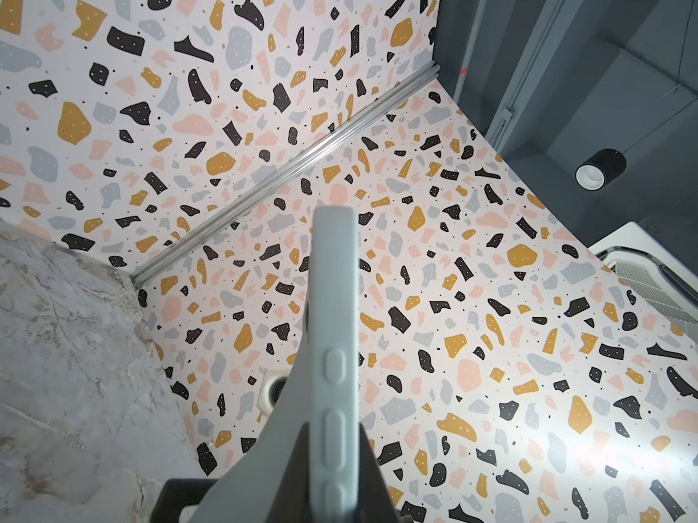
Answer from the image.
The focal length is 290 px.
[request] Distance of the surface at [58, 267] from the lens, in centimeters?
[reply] 48.6
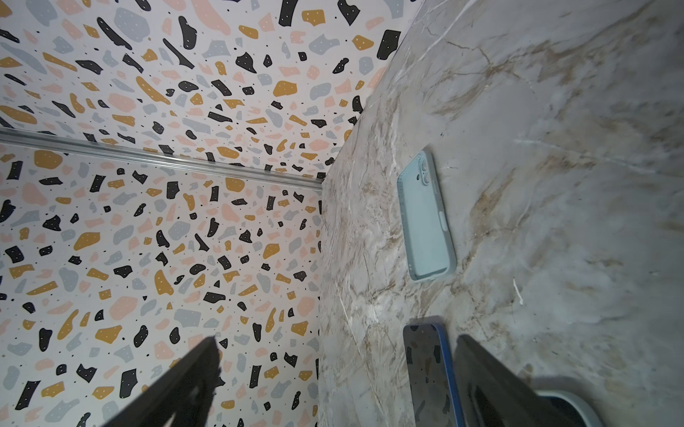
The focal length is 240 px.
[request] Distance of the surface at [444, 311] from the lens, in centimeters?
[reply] 25.9
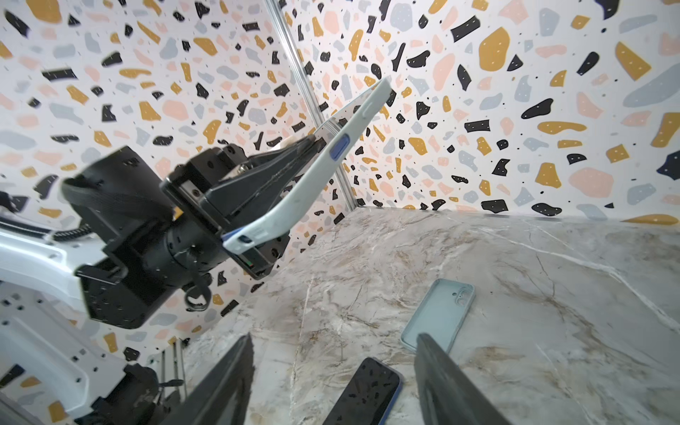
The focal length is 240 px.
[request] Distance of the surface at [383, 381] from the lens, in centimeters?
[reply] 34.6
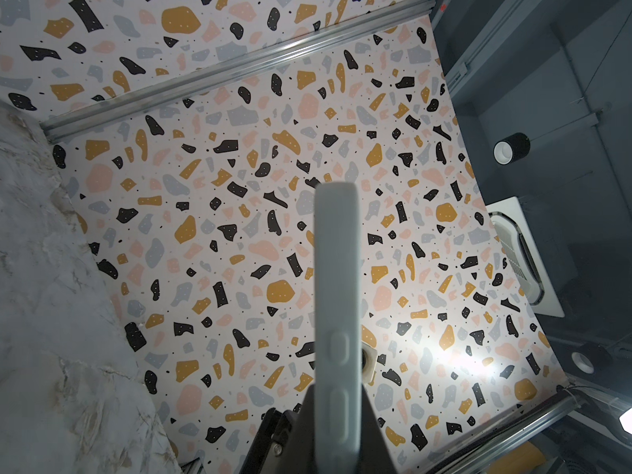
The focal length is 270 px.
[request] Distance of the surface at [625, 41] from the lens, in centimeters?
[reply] 165.6
